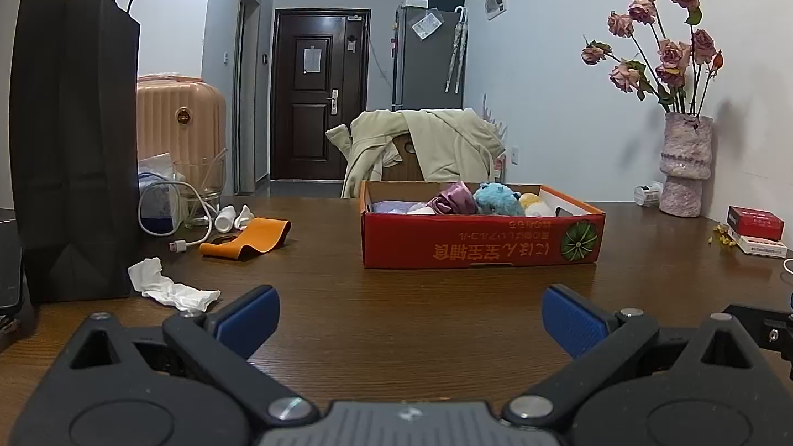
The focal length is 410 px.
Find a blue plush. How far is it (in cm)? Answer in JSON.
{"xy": [495, 198], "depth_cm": 54.7}
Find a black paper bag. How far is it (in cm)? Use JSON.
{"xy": [74, 61], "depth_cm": 29.2}
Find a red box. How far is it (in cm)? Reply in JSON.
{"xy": [393, 241], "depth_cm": 49.5}
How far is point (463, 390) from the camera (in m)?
0.276
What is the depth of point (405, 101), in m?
3.297
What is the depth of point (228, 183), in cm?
345.9
